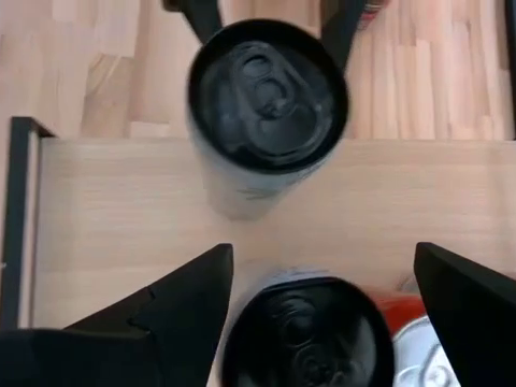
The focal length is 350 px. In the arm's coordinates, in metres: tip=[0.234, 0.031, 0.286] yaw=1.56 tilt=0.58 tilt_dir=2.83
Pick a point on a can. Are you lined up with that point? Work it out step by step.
Can: pixel (309, 338)
Where the gripper would land: (268, 260)
Error right in the image ≈ -0.008 m (as if seen from straight overhead; perspective puts the point's pixel right of the landing spot)
Error up in the image ≈ -0.023 m
Image right, in the arm's axes = (cos(yaw), sin(yaw)) = (cos(1.56), sin(1.56)) = (0.011, 1.000)
Image up, in the arm's axes = (-sin(yaw), cos(yaw)) = (-1.000, 0.011)
Move = error right · image right + error up · image up = -0.008 · (0.011, 1.000) + (-0.023) · (-1.000, 0.011) = (0.023, -0.008) m
Goal = tip + move = (0.234, 0.031) + (0.023, -0.008) = (0.257, 0.023) m
Distance to move = √(0.023² + (-0.008)²) = 0.024 m
Lined up (within 0.02 m)? 0.024 ≥ 0.02, so no
